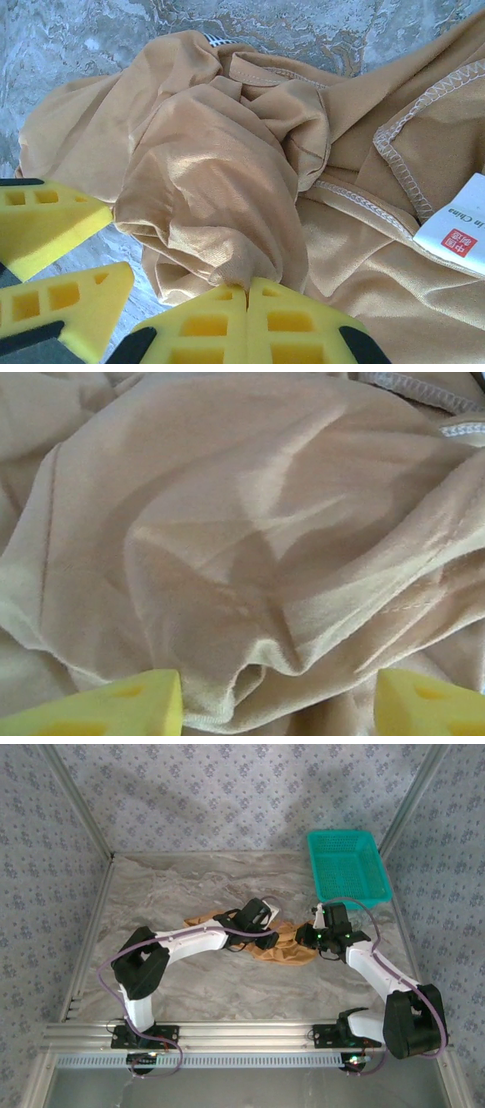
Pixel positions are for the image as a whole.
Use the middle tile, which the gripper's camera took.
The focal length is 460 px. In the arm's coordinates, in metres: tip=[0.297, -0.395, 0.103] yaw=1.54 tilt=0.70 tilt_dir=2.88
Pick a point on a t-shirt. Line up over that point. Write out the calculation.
T-shirt: at (243, 499)
Going straight down, the gripper lands at: (260, 683)
Error right in the image: about -0.006 m
Error up in the image: about 0.044 m
Image right, in the arm's axes = (cos(yaw), sin(yaw)) = (cos(1.54), sin(1.54)) = (0.031, 1.000)
Image up, in the arm's axes = (-sin(yaw), cos(yaw)) = (-1.000, 0.031)
Move = error right * image right + error up * image up = -0.006 * (0.031, 1.000) + 0.044 * (-1.000, 0.031) = (-0.044, -0.005) m
New position = tip + move = (0.297, -0.395) + (-0.044, -0.005) = (0.253, -0.400) m
Distance to move = sqrt((-0.044)^2 + (-0.005)^2) = 0.044 m
Lined up to begin with (within 0.02 m)? 0.044 >= 0.02, so no
